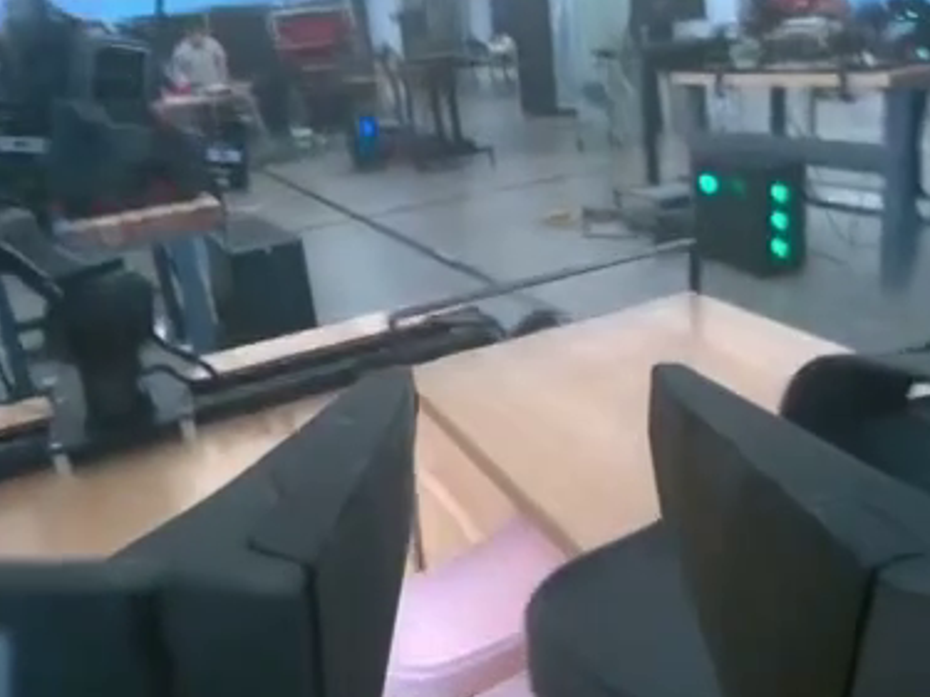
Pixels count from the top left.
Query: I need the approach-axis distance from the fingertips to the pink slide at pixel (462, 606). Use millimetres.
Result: 252
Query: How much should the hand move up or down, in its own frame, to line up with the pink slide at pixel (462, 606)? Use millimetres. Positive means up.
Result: -262
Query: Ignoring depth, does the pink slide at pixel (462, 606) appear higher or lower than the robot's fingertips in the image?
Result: lower
